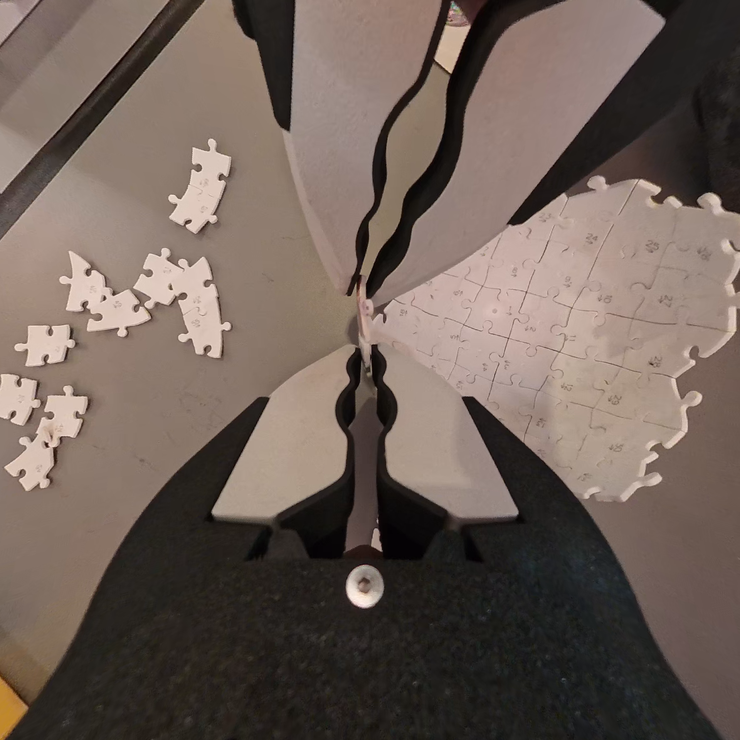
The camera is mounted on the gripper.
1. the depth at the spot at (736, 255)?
4.1 inches.
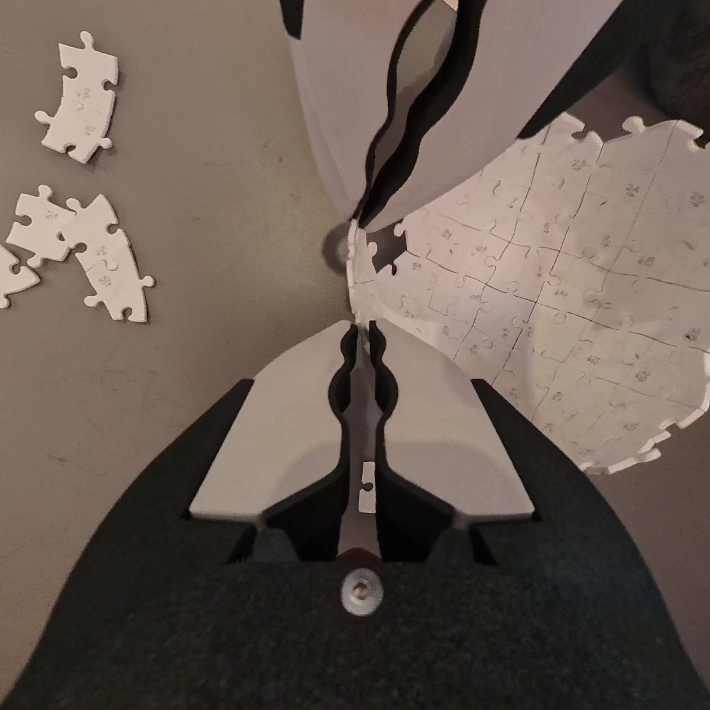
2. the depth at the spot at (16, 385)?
7.4 inches.
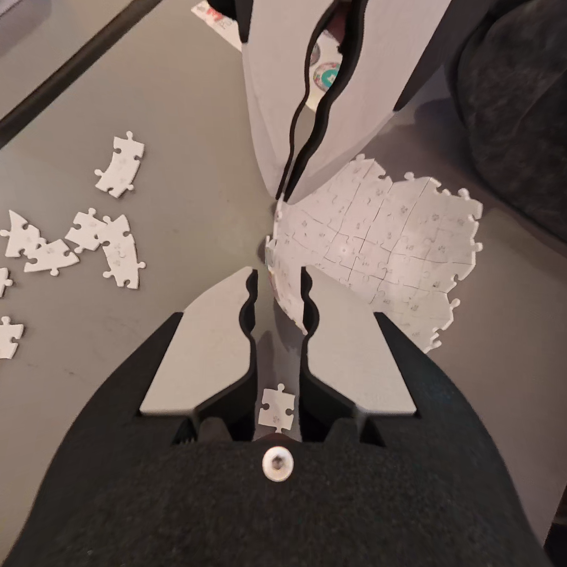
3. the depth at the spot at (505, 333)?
9.2 inches.
